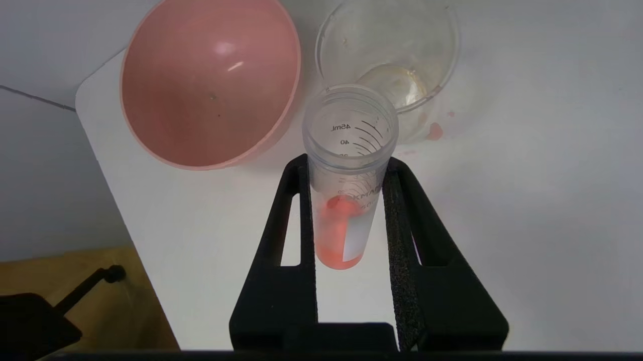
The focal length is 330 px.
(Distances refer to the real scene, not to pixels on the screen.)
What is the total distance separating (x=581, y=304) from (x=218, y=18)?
0.371m

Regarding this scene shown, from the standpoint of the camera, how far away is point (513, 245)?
10.10 inches

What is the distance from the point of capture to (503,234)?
25.9 centimetres

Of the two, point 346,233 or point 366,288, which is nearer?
point 346,233

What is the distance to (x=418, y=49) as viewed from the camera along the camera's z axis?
28.7 cm

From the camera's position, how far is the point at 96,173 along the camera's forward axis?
20.44 inches

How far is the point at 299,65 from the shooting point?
0.223 m

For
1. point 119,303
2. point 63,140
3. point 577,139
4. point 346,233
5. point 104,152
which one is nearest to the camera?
point 346,233

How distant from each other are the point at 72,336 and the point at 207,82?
31.71 inches

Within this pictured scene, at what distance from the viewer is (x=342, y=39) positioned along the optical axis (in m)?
0.220

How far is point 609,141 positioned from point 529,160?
0.190 feet

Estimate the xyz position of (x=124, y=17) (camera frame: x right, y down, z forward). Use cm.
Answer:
(-19.4, -16.1, 32.1)

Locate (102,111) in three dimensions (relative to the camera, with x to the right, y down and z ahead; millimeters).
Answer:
(-238, -74, 355)

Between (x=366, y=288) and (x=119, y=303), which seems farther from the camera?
(x=119, y=303)

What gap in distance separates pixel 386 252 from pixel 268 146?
0.442ft

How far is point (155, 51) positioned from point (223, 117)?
0.257 ft

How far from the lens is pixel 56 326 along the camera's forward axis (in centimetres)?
75.7

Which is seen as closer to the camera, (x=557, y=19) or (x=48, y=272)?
(x=557, y=19)

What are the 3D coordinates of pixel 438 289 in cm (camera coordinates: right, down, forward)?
(2.7, 2.5, 7.2)

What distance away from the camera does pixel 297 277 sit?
0.253ft

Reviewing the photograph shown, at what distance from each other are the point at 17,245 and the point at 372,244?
660 mm

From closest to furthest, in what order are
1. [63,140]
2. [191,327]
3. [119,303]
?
[191,327] < [63,140] < [119,303]

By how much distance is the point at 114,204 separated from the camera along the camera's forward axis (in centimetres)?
65.1
